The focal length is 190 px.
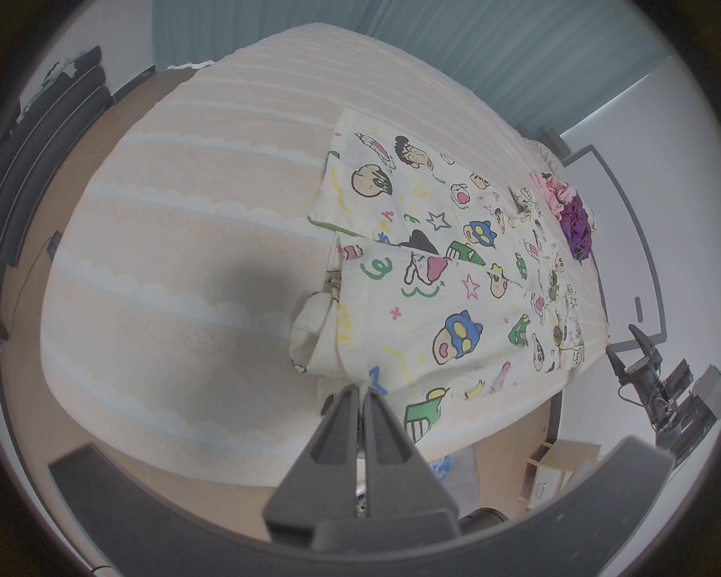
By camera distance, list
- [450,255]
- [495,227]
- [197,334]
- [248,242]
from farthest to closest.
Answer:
[495,227] > [450,255] > [248,242] > [197,334]

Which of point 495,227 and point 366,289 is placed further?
point 495,227

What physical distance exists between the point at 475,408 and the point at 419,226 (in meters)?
0.19

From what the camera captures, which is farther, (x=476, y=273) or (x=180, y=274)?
(x=476, y=273)

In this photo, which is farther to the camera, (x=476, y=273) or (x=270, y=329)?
(x=476, y=273)

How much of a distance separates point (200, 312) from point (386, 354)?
12.1 centimetres

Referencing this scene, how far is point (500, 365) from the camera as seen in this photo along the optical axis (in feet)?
0.49

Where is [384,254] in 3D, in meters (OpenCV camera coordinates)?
(0.017, -0.023, 0.131)

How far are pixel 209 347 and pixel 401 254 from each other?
14.1cm

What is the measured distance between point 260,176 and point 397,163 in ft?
0.50

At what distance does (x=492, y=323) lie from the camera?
162 mm

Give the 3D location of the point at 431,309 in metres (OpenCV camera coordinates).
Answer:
(0.052, 0.016, 0.136)

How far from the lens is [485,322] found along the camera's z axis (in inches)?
6.22

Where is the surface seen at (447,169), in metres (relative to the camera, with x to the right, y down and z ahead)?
(0.131, -0.176, 0.249)

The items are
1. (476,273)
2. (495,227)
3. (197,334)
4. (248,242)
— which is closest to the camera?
(197,334)

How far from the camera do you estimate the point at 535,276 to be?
0.893 ft

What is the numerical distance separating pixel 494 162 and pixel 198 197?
579mm

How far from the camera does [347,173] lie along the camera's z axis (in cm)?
15.5

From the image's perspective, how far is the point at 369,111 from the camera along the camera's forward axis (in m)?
0.24

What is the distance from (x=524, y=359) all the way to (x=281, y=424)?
24.0 centimetres

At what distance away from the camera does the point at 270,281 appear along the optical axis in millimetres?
126

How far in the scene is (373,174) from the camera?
0.17 m

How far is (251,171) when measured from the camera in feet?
0.47
